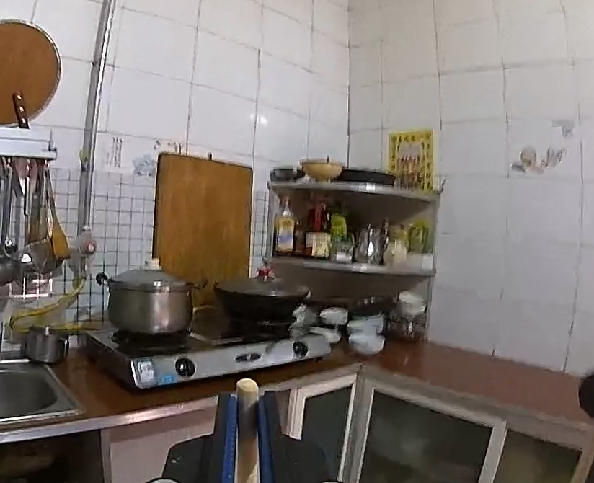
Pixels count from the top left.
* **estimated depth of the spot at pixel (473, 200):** 71.9 inches
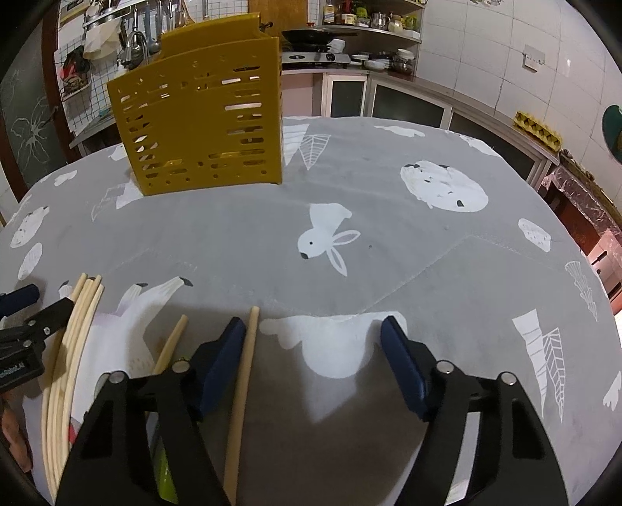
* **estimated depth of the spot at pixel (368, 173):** 8.7 inches
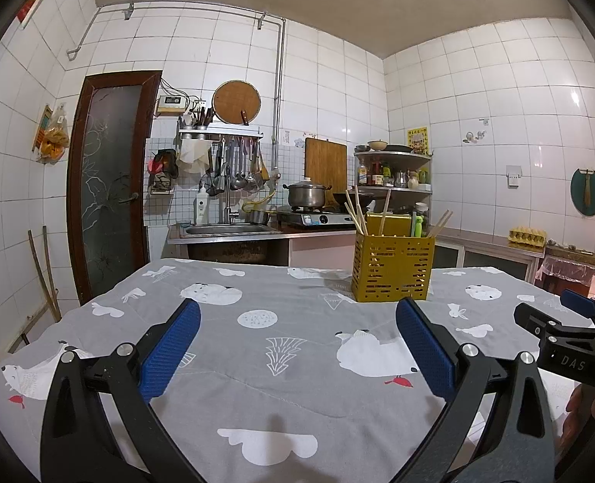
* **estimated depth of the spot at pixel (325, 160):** 76.2 inches
